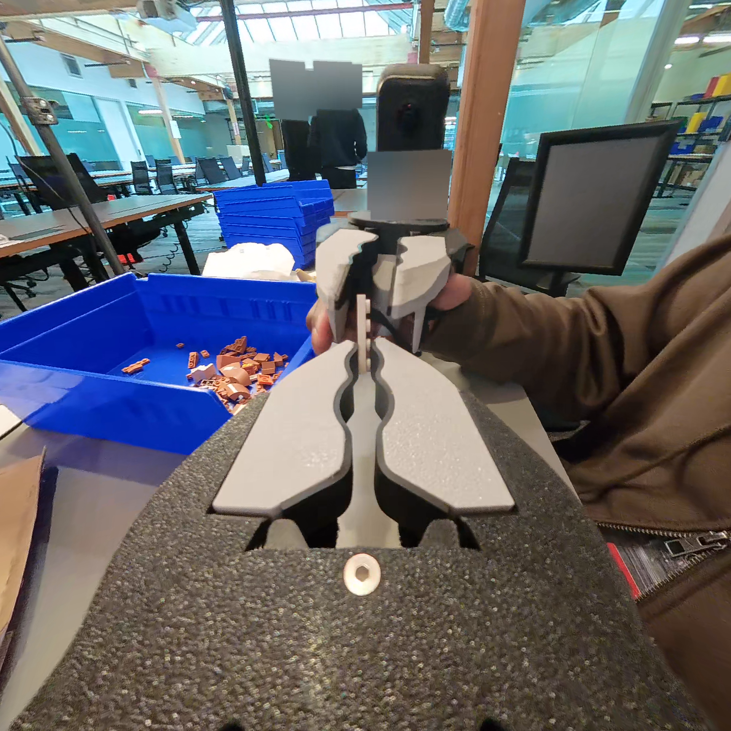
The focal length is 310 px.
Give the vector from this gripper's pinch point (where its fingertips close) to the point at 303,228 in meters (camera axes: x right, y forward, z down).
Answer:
(-0.179, 0.741, -0.387)

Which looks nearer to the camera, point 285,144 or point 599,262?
point 599,262

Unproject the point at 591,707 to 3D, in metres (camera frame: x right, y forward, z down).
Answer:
(0.028, 0.038, 0.042)

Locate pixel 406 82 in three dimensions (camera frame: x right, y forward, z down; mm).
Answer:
(24, 181, -167)

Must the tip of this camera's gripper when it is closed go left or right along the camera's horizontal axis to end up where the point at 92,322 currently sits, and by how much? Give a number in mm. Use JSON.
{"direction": "left", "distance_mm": 343}

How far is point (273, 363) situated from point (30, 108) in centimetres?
66.2

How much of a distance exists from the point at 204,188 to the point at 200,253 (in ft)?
3.021

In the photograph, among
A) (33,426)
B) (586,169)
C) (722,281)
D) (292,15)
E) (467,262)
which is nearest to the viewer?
(722,281)

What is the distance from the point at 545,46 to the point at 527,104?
525 millimetres

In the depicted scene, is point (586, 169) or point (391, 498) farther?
point (586, 169)

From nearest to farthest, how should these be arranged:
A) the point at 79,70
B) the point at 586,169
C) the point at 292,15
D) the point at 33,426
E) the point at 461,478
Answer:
the point at 461,478
the point at 33,426
the point at 586,169
the point at 292,15
the point at 79,70

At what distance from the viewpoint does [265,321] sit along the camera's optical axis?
41.8 centimetres

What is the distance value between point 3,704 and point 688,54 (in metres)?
6.338

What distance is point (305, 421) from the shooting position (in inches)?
3.31

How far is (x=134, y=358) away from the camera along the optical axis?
433 millimetres

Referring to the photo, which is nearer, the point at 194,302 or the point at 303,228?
the point at 194,302

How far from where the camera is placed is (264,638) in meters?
0.043

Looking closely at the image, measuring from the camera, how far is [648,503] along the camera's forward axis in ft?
0.776

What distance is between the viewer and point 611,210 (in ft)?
2.345

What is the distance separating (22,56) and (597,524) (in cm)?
836.6

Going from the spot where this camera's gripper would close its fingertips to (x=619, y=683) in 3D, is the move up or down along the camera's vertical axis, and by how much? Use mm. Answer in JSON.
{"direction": "down", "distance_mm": 50}

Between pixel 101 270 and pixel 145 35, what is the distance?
5.705 m

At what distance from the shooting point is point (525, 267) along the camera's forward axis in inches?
34.02

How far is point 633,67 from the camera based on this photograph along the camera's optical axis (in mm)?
2217

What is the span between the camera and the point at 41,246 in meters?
1.468

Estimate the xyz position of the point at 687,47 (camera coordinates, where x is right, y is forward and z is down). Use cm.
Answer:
(366.1, 348.4, -361.8)

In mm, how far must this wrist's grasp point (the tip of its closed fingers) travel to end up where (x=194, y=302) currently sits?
379
